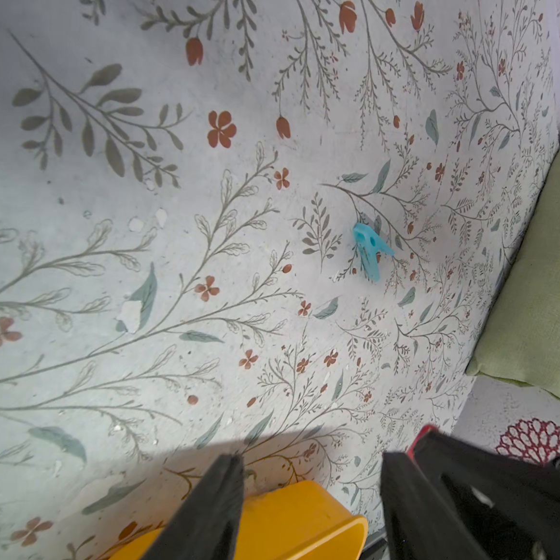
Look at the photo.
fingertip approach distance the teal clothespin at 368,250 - 0.19 meters
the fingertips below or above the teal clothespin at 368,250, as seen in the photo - Below
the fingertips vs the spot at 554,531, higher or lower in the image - Higher
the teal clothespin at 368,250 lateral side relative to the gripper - Right
